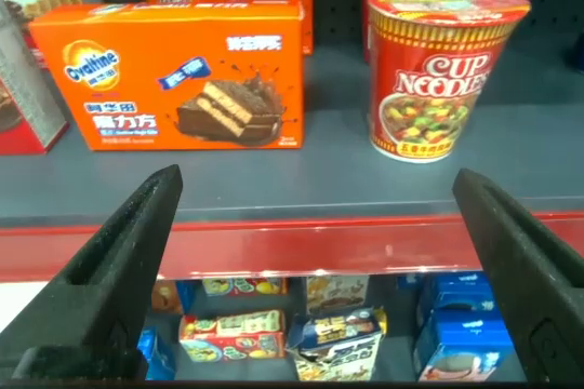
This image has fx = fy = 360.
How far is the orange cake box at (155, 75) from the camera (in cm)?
23.7
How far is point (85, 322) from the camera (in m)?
0.07
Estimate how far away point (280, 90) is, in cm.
23.6
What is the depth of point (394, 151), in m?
0.25
